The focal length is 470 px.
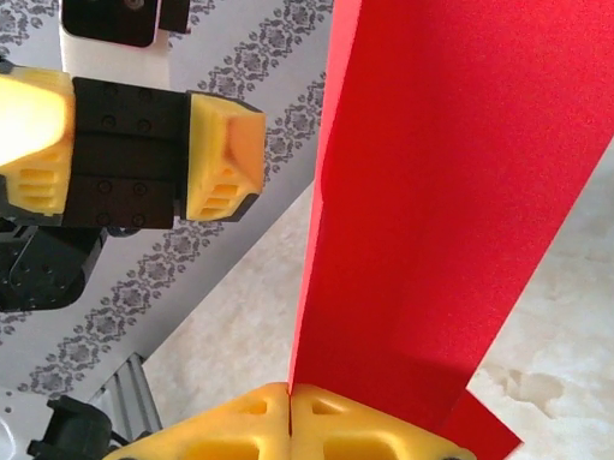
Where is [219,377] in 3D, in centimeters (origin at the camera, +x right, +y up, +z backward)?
(-10.9, -18.3, -57.9)

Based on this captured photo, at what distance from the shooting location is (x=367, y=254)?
0.287 feet

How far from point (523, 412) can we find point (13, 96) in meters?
0.34

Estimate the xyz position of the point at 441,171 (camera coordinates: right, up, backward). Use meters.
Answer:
(0.023, 0.010, -0.082)

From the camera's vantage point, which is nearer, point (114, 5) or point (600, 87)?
point (600, 87)

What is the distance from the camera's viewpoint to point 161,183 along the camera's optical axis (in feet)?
0.74

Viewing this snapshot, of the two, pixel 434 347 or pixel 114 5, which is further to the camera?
pixel 114 5

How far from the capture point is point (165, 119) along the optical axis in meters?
0.22

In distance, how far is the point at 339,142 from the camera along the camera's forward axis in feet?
0.26

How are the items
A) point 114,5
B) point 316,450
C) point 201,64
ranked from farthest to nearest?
point 201,64, point 114,5, point 316,450

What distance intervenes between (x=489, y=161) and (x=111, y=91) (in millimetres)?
186

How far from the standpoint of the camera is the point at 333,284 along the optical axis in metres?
0.09

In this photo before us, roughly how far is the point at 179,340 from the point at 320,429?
68.1 cm

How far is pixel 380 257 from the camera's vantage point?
0.09 m

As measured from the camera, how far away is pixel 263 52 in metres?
0.78

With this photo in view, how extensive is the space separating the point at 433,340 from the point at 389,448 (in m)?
0.03

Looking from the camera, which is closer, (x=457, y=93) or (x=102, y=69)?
(x=457, y=93)

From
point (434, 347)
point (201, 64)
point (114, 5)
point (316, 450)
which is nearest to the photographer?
point (316, 450)

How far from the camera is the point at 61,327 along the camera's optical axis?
714mm

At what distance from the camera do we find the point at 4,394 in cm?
40.9

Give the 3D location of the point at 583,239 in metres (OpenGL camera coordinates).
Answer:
(0.225, -0.008, -0.394)

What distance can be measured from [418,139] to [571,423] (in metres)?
0.30
